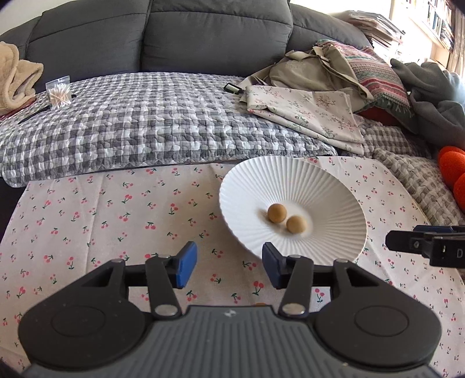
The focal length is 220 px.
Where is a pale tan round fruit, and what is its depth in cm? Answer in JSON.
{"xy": [276, 211], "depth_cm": 29.3}
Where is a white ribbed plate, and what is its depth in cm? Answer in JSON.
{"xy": [259, 183], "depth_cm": 32.8}
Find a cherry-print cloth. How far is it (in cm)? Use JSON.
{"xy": [68, 225], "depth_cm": 25.0}
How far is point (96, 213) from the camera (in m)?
0.275
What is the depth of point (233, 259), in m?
0.253
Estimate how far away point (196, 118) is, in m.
0.395
